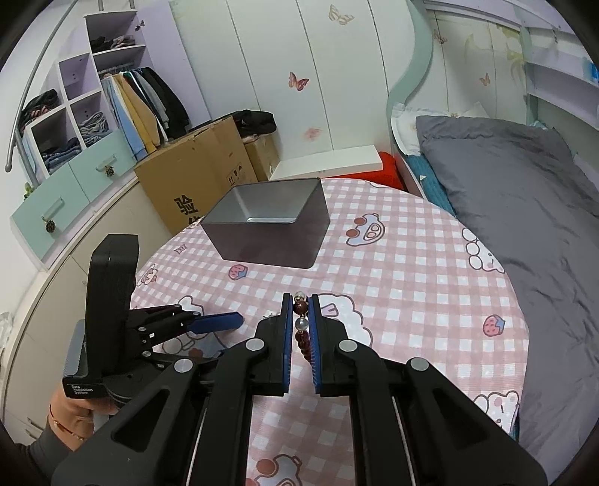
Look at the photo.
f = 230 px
Along the camera's viewing axis, the spot at pixel x=454, y=112 is 40.4 inches out.
Going straight from the spot at pixel x=454, y=112 to the spot at pixel x=172, y=104 covers 68.7 inches.
The z-distance from the camera to the spot at pixel x=353, y=77 is 41.5 inches.
The depth offset of the spot at pixel x=228, y=290 relative to the spot at pixel x=145, y=310 is 3.6 inches.
The real-world distance between the spot at pixel x=489, y=229 and the spot at pixel x=145, y=310 is approximately 28.8 inches.
